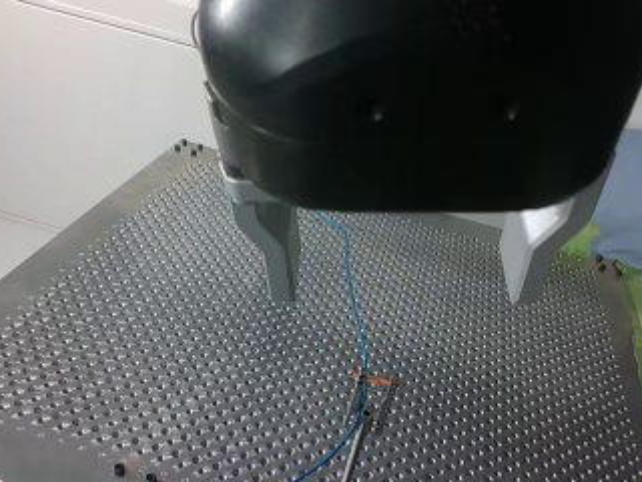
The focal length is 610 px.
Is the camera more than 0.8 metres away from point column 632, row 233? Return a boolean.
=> true
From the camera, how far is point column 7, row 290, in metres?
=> 0.729 metres
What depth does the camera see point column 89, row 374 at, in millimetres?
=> 642 millimetres
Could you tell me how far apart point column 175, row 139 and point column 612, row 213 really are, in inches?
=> 44.5 inches
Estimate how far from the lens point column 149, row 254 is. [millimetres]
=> 834 millimetres
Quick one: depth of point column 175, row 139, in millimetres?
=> 1707 millimetres
